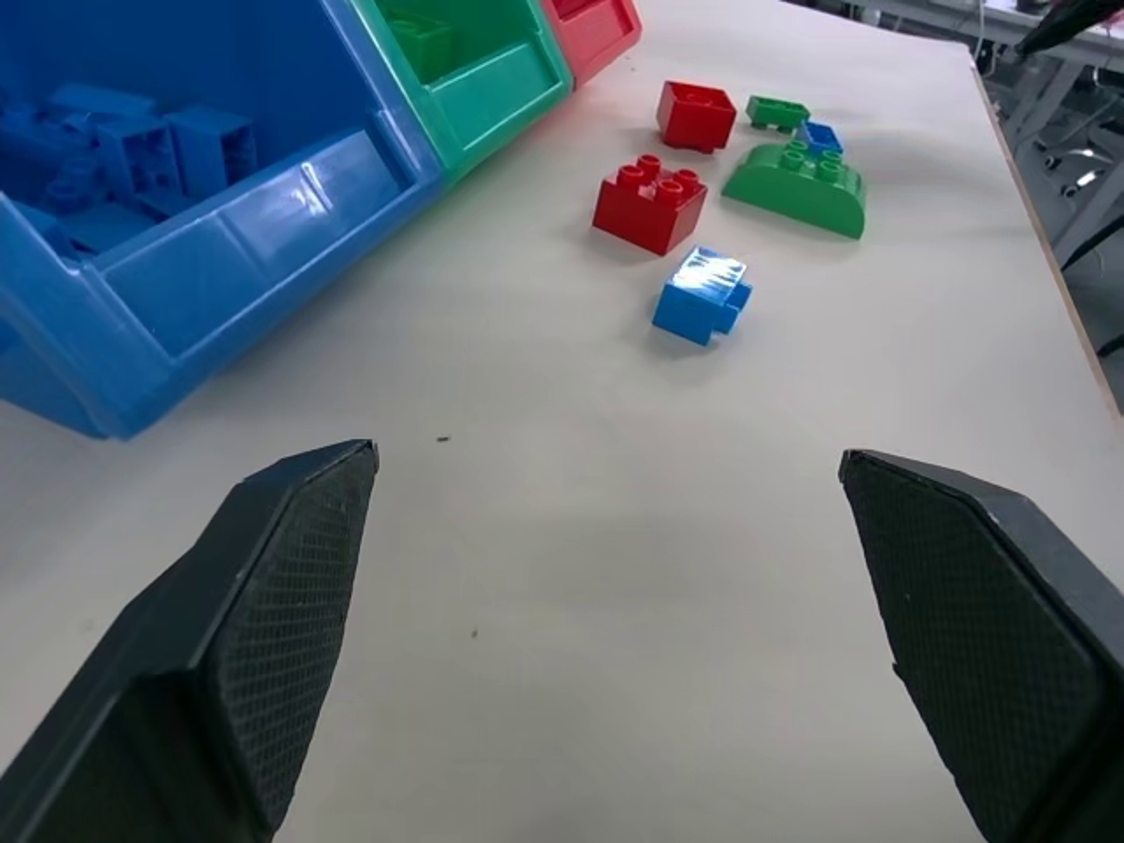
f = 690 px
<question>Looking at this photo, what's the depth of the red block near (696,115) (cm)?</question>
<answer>approx. 32.4 cm</answer>
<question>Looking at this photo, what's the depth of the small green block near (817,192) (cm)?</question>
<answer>approx. 29.0 cm</answer>
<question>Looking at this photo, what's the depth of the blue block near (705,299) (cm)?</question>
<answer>approx. 20.6 cm</answer>
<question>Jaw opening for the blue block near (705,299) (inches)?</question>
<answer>approx. 1.0 in</answer>
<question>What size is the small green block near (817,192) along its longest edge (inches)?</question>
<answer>approx. 2.1 in</answer>
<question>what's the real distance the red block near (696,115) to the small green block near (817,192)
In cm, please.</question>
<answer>approx. 7.4 cm</answer>
